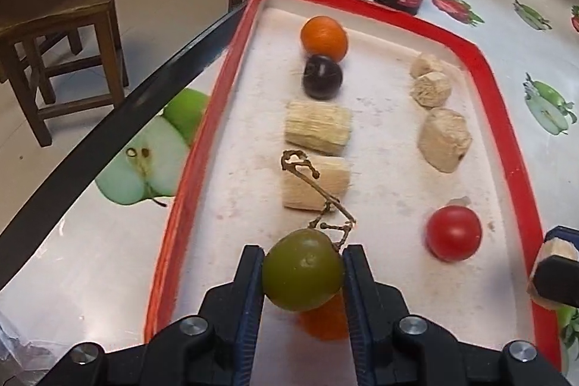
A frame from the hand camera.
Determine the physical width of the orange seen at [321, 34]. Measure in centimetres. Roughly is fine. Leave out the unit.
3
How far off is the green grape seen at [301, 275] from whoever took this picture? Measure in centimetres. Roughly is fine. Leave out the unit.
11
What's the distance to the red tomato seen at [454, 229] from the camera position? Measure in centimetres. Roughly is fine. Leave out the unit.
18
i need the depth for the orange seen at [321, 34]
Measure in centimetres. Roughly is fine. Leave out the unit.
24
